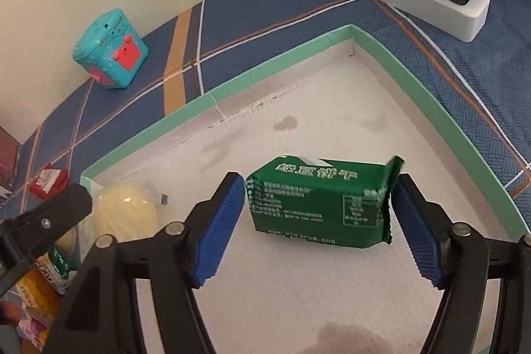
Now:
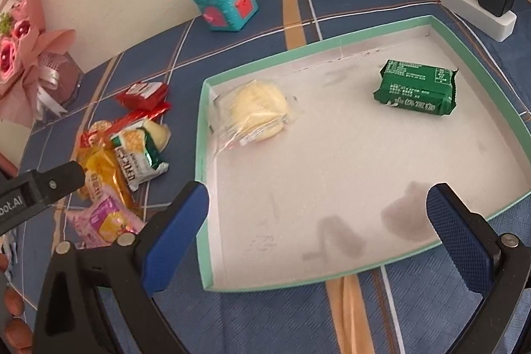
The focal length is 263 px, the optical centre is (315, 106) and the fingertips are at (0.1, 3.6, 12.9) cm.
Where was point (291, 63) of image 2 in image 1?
[162, 140]
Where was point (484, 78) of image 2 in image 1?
[444, 127]
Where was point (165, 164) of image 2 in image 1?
[74, 272]
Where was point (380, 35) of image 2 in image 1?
[277, 72]
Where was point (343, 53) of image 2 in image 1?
[224, 112]
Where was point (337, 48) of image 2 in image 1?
[213, 108]
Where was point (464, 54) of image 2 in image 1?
[409, 85]
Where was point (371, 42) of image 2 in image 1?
[264, 87]
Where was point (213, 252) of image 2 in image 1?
out of view
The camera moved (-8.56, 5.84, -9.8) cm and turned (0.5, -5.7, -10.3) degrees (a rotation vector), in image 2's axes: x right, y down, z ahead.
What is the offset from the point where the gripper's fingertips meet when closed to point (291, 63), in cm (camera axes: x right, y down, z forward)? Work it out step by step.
Match in image 1: (162, 140)
Lens distortion: too large to triangulate
Depth ≈ 30.5 cm
Right of the camera = (x - centre x) × depth / focal length = (291 - 315) × 30.5 / 263 = -2.8 cm
Down from the camera = (y - centre y) × depth / focal length = (63 - 106) × 30.5 / 263 = -5.0 cm
From the fingertips = (right, down, depth) - fingertips = (-2.8, -5.0, 30.5) - (0.1, 3.6, 12.9) = (-2.9, -8.6, 17.6) cm
Between the fingers? no
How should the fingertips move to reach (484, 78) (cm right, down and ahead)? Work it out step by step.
Match in image 1: (444, 127)
Lens distortion: too large to triangulate
Depth ≈ 22.8 cm
Right of the camera ≈ 17.3 cm
Down from the camera ≈ -2.8 cm
From the fingertips = (right, down, depth) - fingertips = (17.3, -2.8, 22.8) - (0.1, 3.6, 12.9) = (17.2, -6.4, 9.9) cm
Between the fingers? no
